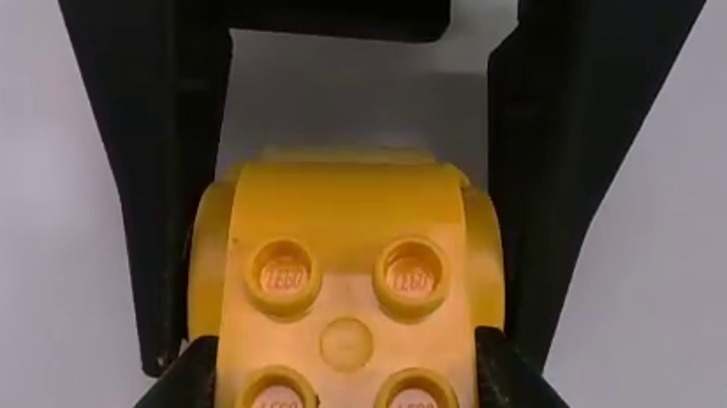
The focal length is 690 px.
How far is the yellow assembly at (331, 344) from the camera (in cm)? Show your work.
True size ≈ 3.2 cm
Edge pixels: (217, 344), (474, 344)
Size in the image = 474 − 217 = 257 px
Distance from the camera = focal length × true size / size in the image = 690 × 3.2 / 257 = 8.6 cm
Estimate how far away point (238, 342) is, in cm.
8.5
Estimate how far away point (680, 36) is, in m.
0.104
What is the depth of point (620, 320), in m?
0.145
